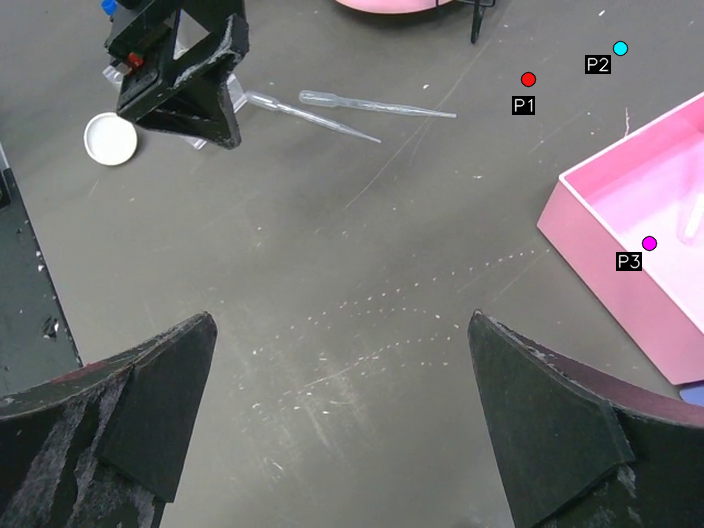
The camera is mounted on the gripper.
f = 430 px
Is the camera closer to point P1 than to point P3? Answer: No.
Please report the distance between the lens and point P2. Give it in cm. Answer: About 39.9 cm.
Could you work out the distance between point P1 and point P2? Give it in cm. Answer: About 9.0 cm.
